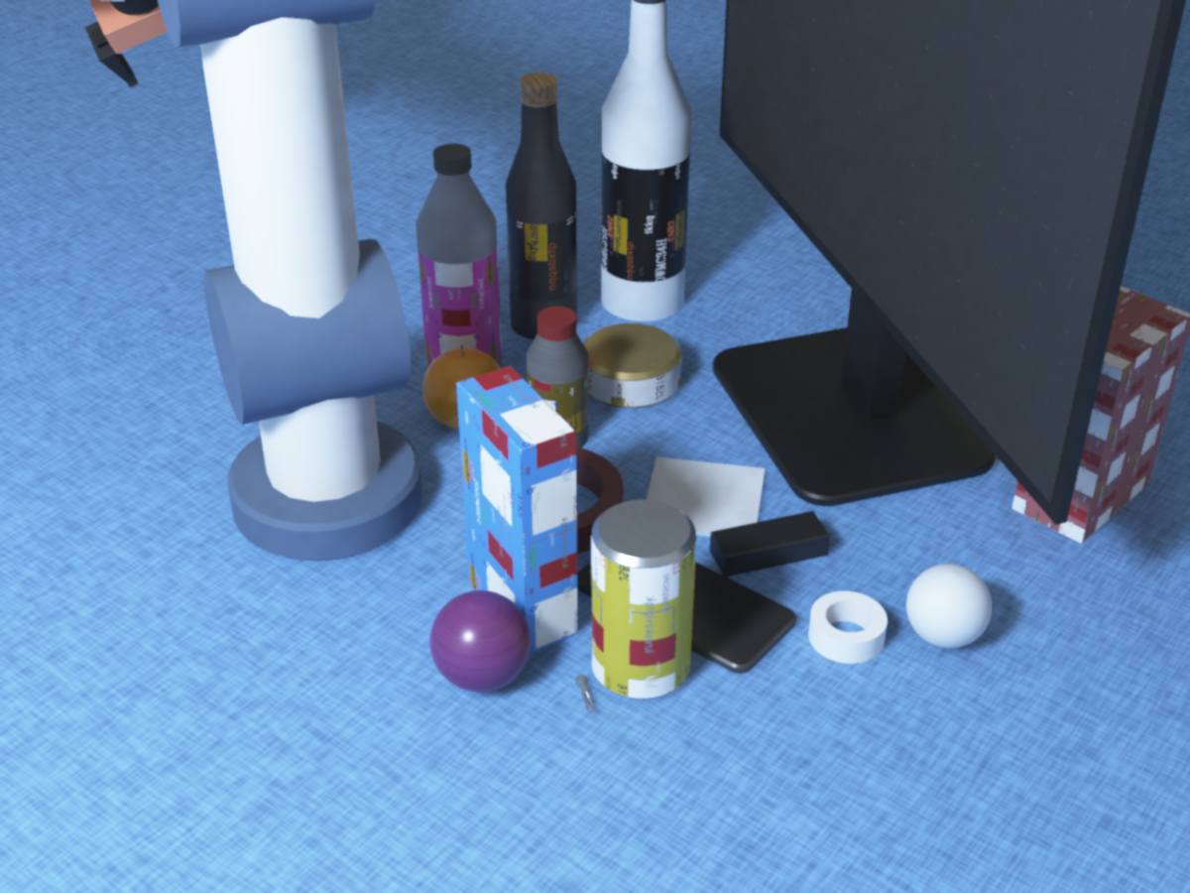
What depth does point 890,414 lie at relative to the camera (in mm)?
1289

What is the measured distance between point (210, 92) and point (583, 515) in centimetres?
39.6

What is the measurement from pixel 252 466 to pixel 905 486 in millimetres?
497

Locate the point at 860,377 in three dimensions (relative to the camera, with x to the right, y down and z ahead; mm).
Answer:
(215, -56, 1288)

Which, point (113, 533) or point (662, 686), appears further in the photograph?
point (113, 533)

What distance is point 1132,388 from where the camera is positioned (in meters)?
1.117

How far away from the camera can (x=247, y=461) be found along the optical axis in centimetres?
120.1

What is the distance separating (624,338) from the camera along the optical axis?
133.9 centimetres

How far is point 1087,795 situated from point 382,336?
54.6cm

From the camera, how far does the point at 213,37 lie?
0.950 metres

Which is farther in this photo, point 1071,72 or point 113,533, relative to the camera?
point 113,533

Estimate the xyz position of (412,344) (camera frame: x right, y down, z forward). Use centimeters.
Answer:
(-16.0, -8.9, 139.6)

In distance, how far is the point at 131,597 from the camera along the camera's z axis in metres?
1.131

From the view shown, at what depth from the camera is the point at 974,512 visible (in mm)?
1209

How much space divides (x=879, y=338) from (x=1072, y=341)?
0.957 feet

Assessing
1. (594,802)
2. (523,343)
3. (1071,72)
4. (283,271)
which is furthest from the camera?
(523,343)

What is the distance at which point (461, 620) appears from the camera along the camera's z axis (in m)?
1.020

